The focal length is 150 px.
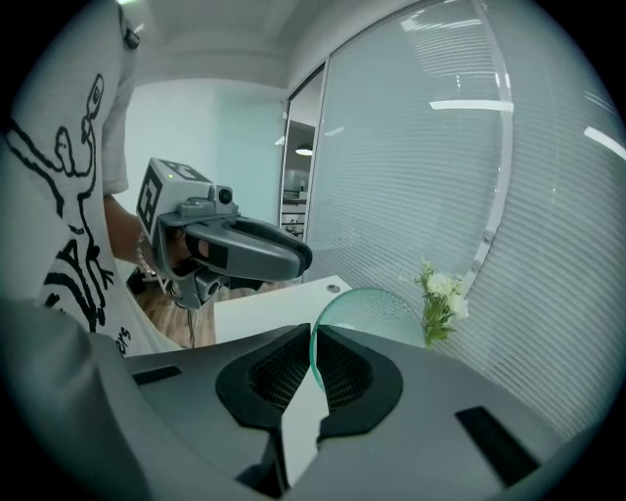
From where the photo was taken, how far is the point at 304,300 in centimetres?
59.0

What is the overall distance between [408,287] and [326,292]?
1.178 feet

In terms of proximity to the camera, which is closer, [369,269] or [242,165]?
[369,269]

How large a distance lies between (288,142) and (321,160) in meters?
1.100

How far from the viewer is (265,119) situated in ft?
4.405

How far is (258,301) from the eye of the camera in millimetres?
549

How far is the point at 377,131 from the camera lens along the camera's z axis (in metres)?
0.547

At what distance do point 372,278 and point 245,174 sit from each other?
172.9 cm

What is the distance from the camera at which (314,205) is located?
42.71 inches

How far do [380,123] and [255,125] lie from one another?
153.6 centimetres

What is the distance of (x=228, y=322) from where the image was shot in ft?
1.429

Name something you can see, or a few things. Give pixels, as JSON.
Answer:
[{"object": "cup", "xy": [377, 307]}]

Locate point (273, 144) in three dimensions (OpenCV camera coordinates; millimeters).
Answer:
(-491, -1275, 1516)

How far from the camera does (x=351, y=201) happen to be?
76.8cm

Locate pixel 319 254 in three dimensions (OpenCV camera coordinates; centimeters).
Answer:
(4.0, 3.8, 111.2)

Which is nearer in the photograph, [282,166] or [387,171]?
[387,171]

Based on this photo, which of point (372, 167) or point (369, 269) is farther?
point (369, 269)

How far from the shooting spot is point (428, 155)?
0.393m
